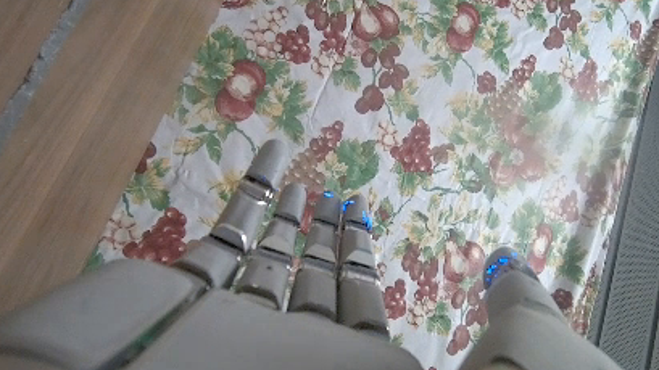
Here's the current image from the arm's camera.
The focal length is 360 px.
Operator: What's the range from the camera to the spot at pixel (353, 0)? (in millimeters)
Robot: The spot at pixel (353, 0) has a depth from the camera of 640 mm.
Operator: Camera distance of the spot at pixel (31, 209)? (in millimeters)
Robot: From the viewpoint of this photo, the spot at pixel (31, 209) is 338 mm away.
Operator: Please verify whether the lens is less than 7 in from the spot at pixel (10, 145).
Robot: nope
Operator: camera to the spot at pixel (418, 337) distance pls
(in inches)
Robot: The camera sees the spot at pixel (418, 337) at a depth of 22.6 in.
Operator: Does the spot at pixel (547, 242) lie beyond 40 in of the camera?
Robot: nope
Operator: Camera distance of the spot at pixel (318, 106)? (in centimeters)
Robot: The depth of the spot at pixel (318, 106) is 59.9 cm.
